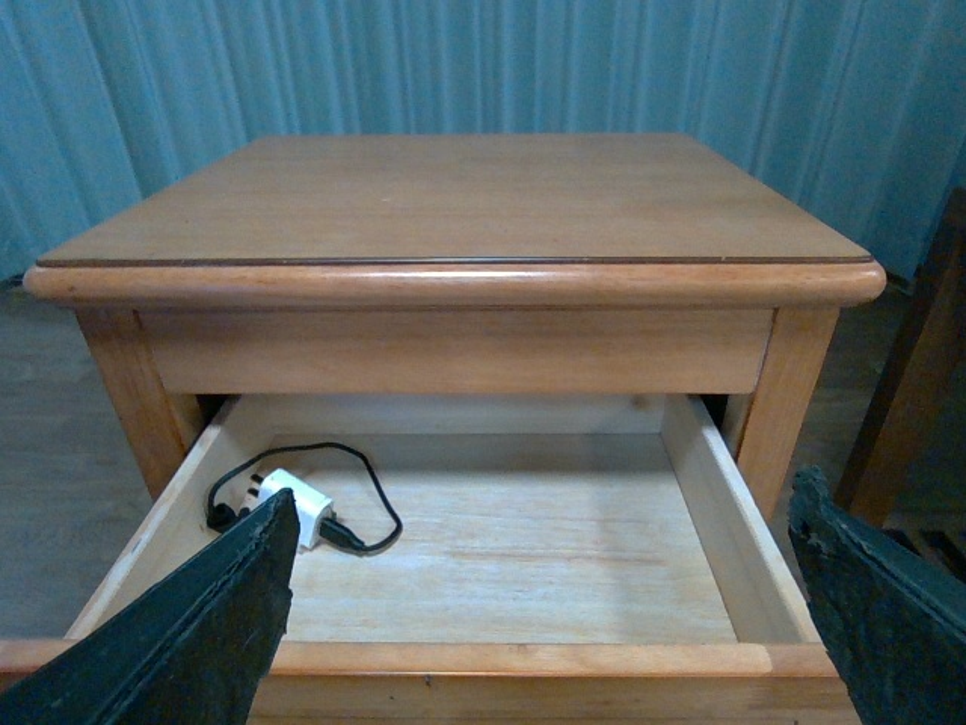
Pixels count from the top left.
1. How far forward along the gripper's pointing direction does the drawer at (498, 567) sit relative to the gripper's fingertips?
Roughly 20 centimetres
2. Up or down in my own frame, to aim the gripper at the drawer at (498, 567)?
Down
